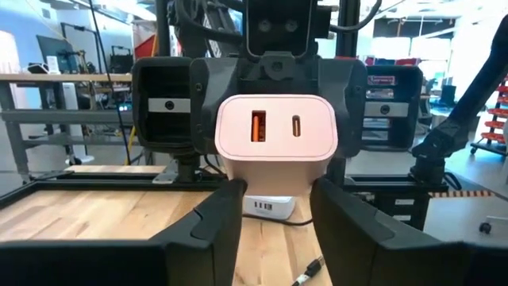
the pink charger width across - 4cm.
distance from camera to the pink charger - 10cm.
